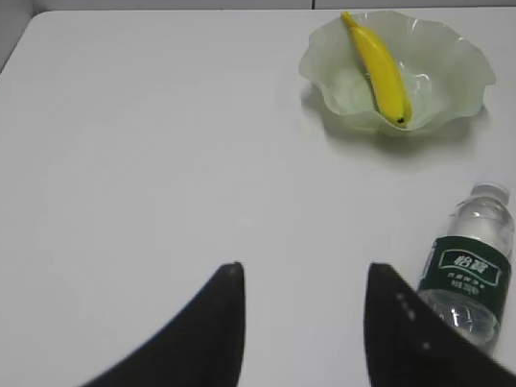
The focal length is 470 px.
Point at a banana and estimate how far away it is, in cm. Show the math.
Location: (390, 94)
Edges: (367, 72), (393, 61)
Size in pixels = sqrt((393 - 367)^2 + (72 - 61)^2) = 28 px
Real size: about 3.1 cm
Depth = focal length * real size / size in pixels = 470 * 3.1 / 28 = 52.0 cm
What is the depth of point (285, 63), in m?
0.60
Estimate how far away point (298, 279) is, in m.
0.39
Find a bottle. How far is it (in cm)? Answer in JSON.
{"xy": [467, 272], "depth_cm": 34.3}
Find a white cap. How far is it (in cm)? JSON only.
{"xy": [483, 188], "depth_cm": 42.0}
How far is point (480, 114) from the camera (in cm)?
55.0
